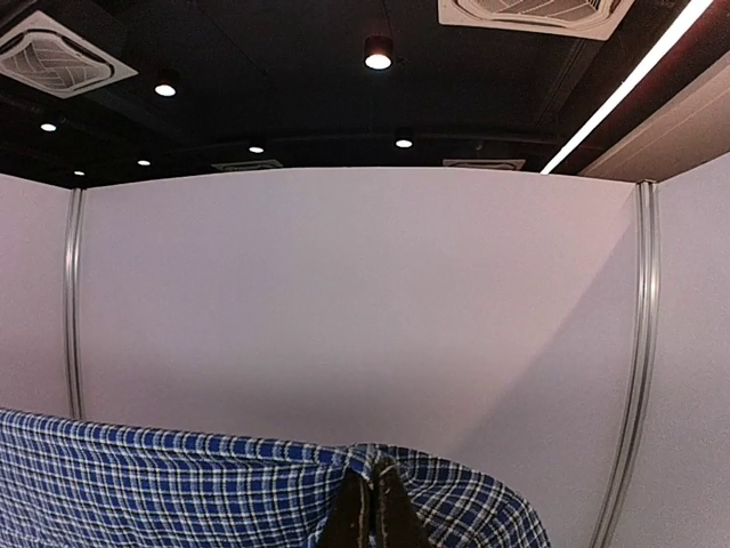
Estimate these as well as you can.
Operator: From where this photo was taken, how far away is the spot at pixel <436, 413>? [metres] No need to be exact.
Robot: 0.6
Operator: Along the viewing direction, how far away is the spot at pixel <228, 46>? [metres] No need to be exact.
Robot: 2.3
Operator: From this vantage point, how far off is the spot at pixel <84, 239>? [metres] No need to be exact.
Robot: 0.8
